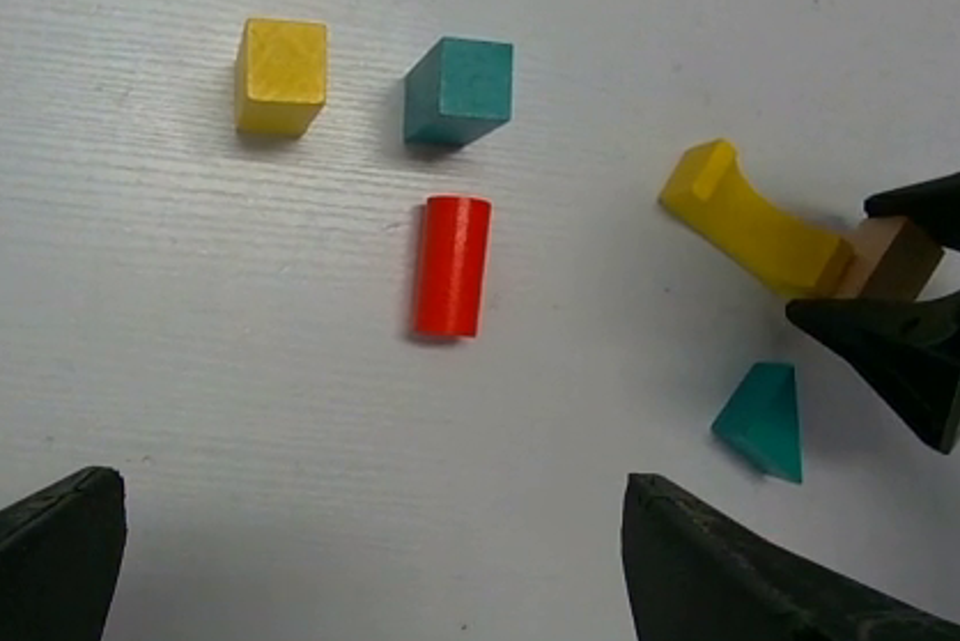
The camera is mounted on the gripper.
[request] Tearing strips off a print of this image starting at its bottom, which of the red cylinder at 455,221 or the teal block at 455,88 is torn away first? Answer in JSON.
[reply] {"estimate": "the red cylinder"}
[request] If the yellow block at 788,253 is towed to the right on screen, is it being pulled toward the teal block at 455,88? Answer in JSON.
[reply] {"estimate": "no"}
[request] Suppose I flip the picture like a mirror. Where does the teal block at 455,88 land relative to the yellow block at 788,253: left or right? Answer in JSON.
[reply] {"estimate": "right"}
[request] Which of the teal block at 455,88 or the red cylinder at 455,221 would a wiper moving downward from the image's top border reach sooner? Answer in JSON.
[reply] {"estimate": "the teal block"}
